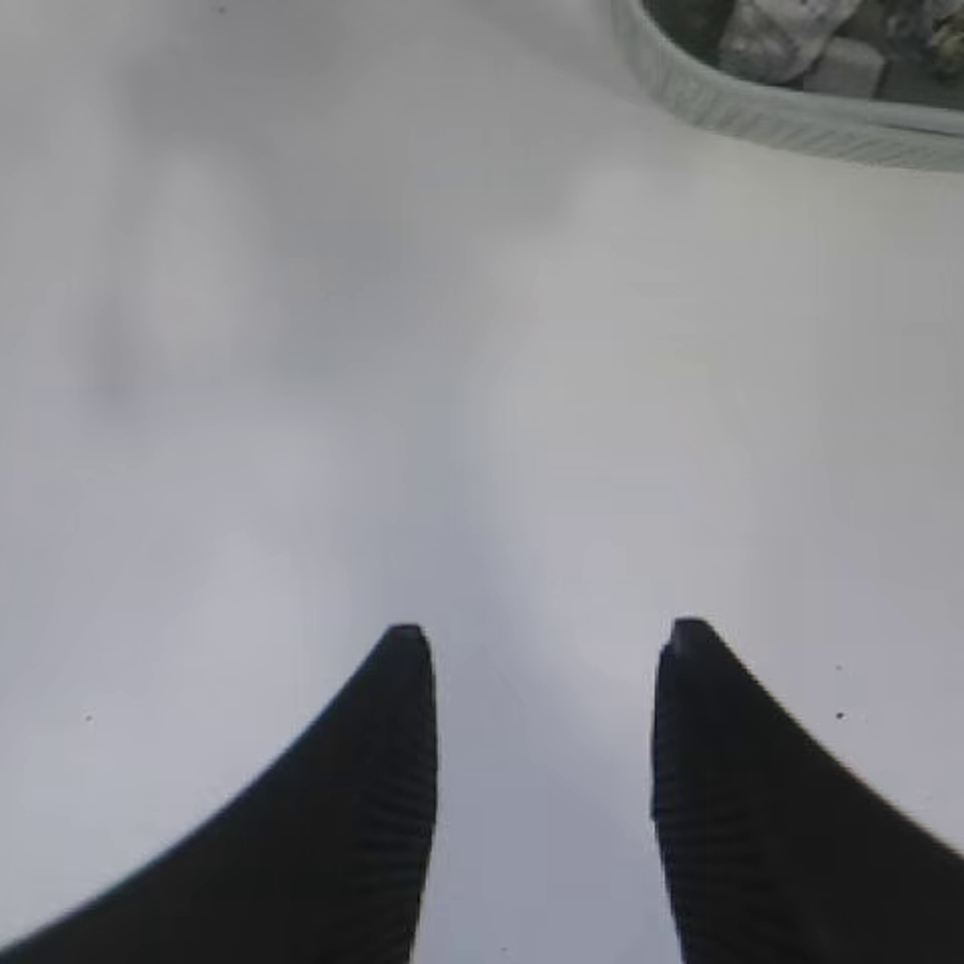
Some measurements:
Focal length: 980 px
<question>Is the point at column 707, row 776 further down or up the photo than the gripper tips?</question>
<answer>down</answer>
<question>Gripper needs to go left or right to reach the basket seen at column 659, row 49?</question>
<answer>right</answer>
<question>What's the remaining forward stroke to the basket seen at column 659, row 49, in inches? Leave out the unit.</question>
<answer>4.9</answer>
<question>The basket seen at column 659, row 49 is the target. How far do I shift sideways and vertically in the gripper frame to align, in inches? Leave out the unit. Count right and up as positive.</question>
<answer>1.1, 2.5</answer>
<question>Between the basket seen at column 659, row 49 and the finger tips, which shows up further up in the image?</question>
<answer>the basket seen at column 659, row 49</answer>
